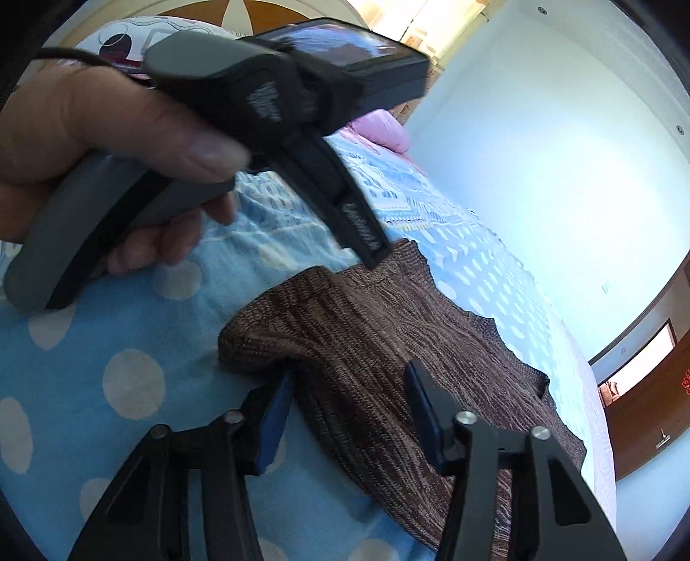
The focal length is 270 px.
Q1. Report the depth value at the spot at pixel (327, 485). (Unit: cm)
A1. approx. 9.0 cm

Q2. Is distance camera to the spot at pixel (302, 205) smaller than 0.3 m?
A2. yes

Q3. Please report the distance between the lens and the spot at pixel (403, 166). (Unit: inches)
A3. approx. 29.0 in

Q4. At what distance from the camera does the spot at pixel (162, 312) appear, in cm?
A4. approx. 9.8 cm

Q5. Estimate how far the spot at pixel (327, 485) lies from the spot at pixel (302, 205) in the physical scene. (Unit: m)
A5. approx. 0.216 m

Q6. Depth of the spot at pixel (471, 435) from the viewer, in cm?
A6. approx. 6.3 cm

